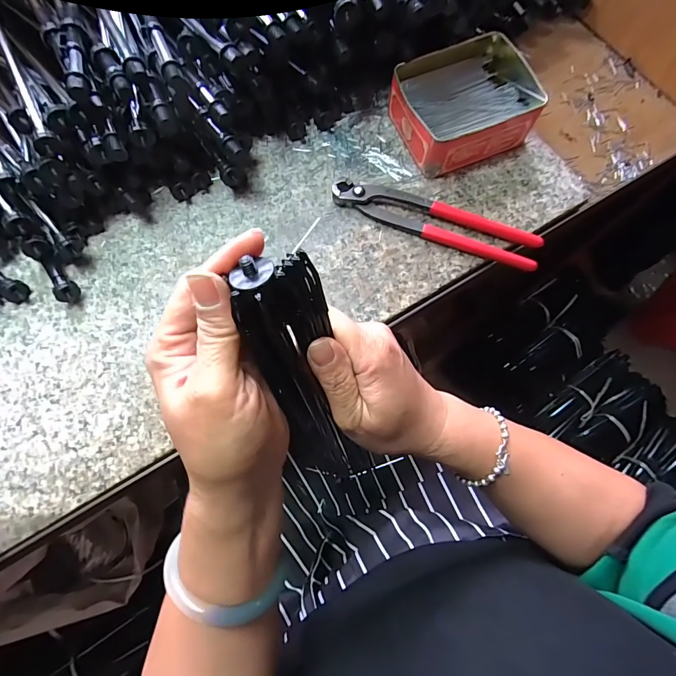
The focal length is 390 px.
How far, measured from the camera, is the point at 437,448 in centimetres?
24.3

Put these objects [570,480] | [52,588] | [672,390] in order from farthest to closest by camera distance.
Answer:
[672,390], [52,588], [570,480]

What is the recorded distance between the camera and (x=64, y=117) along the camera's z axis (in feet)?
1.008

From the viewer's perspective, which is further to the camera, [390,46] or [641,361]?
[641,361]

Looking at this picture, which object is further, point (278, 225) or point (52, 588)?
point (52, 588)

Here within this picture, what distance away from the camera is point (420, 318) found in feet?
3.489

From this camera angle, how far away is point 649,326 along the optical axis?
1.149 meters

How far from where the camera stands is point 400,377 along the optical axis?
218 millimetres

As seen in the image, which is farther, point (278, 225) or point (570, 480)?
point (278, 225)

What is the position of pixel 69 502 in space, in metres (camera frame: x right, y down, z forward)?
(-0.211, 0.129, 0.307)

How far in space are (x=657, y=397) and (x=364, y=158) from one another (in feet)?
3.218

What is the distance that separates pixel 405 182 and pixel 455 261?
9.5 cm

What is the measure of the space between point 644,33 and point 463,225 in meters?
0.319

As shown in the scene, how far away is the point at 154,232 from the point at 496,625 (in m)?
0.403

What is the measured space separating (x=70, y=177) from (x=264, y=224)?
15.9cm

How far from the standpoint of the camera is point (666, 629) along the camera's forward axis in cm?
21.1

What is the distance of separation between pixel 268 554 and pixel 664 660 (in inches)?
7.70

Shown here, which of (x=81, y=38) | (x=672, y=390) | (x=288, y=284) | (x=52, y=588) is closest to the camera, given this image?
(x=288, y=284)

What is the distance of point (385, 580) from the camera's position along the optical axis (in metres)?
0.322

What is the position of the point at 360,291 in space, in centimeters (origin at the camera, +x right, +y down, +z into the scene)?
(2.0, -4.2, 35.4)

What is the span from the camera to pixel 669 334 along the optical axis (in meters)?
1.113

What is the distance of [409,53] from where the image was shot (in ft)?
1.169

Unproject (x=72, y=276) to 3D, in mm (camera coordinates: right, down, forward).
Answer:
(-244, -56, 359)
